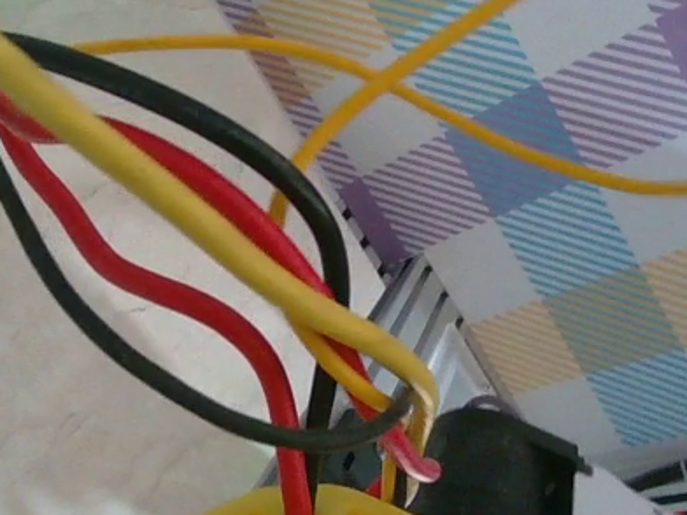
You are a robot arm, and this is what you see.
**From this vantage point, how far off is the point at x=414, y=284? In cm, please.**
That's 62.4 cm.

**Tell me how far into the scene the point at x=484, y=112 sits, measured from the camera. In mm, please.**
The camera is 575 mm from the point at x=484, y=112.

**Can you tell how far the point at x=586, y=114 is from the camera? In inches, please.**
It's roughly 21.6 in from the lens.

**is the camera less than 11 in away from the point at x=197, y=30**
no

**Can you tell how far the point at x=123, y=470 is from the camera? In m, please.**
The camera is 0.313 m from the point at x=123, y=470.

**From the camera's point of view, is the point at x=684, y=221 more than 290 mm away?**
yes

